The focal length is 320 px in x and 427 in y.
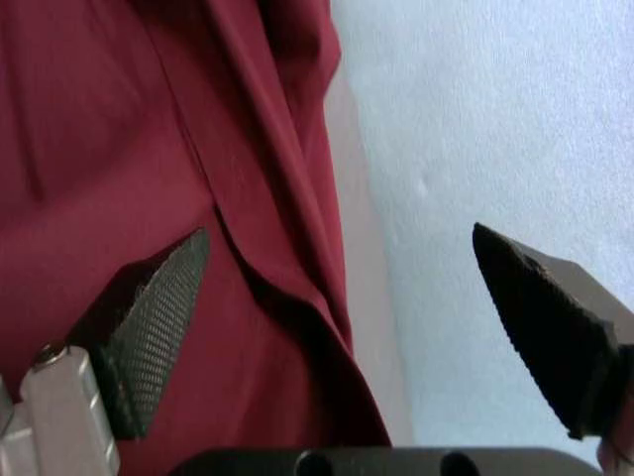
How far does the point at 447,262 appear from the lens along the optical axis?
40.3 cm

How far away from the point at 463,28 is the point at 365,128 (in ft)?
0.480

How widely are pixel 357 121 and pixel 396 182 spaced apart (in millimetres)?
88

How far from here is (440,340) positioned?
1.351 ft

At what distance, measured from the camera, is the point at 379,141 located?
0.440 metres

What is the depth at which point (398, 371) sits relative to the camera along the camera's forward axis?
1.419ft

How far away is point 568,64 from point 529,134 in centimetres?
6.3

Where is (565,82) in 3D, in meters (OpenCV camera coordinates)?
(0.271, -0.127, 0.343)

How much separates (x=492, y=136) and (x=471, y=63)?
0.230ft

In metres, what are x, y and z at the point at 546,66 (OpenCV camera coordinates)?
(0.254, -0.142, 0.348)

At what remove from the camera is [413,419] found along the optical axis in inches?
17.08

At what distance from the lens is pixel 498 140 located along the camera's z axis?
0.370 meters

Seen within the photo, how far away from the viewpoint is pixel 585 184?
0.339 m

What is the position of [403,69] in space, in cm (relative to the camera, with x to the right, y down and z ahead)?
(11.7, -16.8, 42.0)

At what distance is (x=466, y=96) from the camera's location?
0.384m

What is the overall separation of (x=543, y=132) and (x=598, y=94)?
0.178ft

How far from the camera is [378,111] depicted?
43.8 cm

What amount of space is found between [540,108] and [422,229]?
6.34 inches
